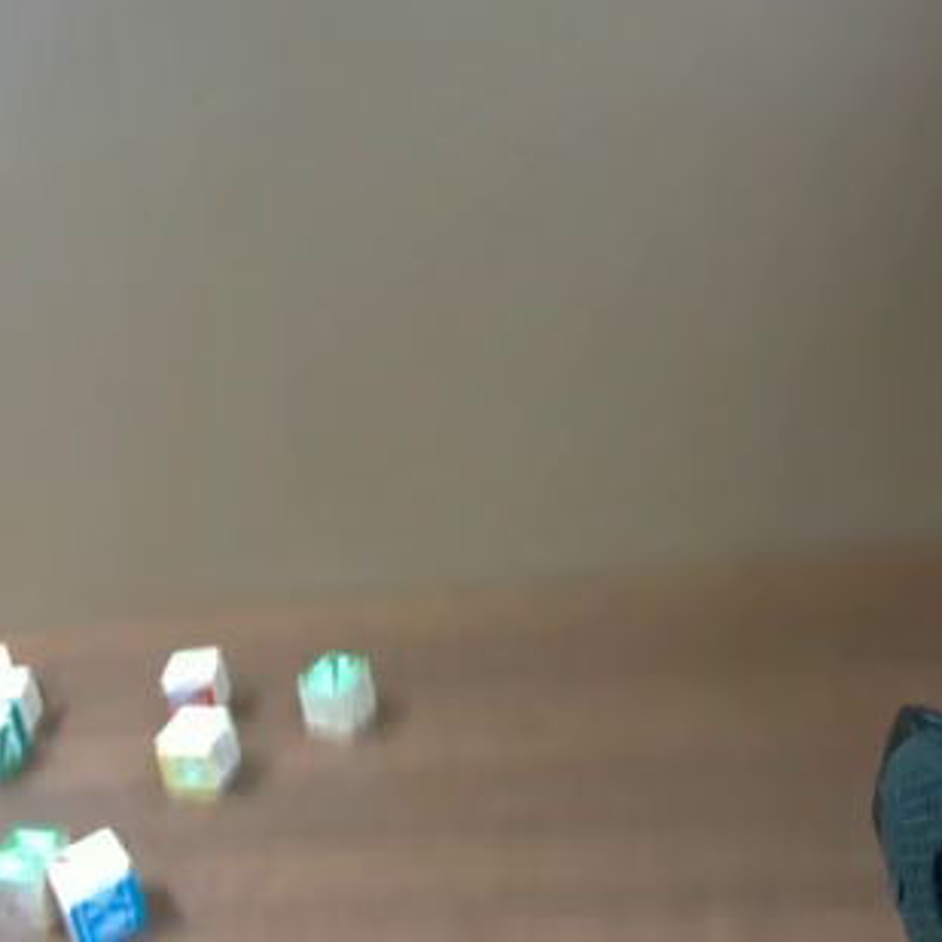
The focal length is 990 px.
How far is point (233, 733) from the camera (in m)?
0.520
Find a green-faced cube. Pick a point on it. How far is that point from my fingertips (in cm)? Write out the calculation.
Where the fingertips would meet: at (400, 753), depth ≈ 9.5 cm
Green-faced cube: at (333, 684), depth ≈ 52.8 cm
Ahead = object depth - fingertip depth = 52.8 - 9.5 = 43.3 cm
Right of the fingertips ≈ -3.6 cm
Down from the fingertips ≈ 12.2 cm
Straight-line distance = √(ahead² + right² + down²) = √(43.3² + (-3.6)² + 12.2²) = 45.1 cm
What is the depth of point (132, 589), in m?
0.688
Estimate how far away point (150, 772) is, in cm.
52.5
